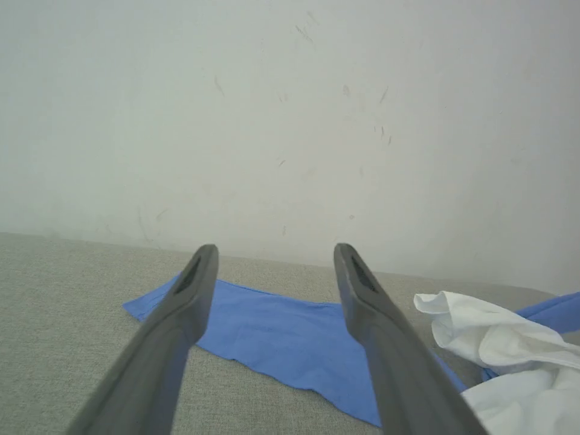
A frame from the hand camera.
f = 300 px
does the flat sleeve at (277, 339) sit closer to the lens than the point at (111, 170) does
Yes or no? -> Yes.
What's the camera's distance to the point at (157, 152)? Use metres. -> ~0.496 m.
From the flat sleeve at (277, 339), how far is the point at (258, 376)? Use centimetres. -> ~4.1 cm.
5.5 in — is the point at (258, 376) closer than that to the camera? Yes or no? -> No.
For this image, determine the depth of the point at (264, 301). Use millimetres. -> ~331 mm.
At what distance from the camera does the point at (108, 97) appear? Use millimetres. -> ~453 mm.
